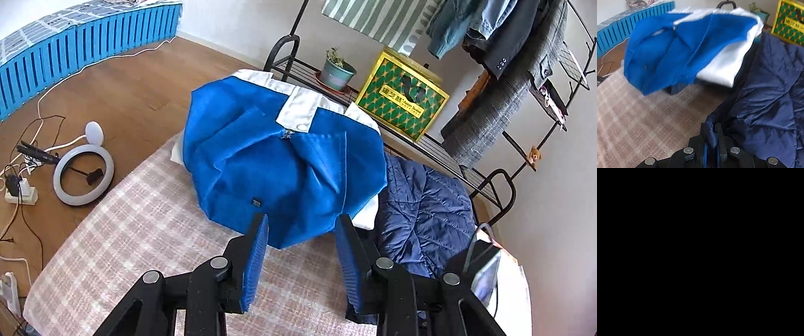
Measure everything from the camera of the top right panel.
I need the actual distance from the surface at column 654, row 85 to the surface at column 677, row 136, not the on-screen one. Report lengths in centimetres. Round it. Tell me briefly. The distance is about 9 cm.
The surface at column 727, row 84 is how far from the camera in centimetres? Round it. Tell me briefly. Looks like 18 cm.
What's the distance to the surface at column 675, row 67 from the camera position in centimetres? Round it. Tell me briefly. Looks like 18 cm.
